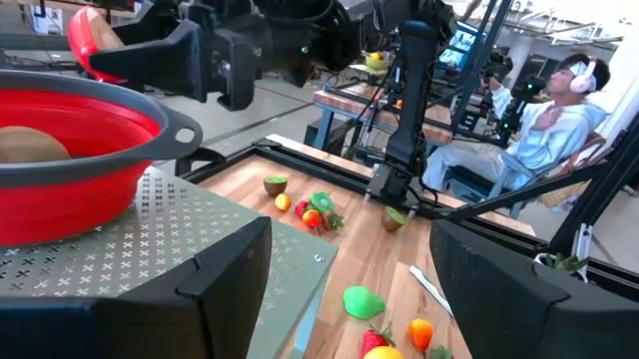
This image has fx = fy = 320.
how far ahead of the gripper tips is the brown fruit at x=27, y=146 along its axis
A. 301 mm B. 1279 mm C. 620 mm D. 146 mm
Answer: D
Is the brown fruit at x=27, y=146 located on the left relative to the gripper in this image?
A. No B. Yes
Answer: B
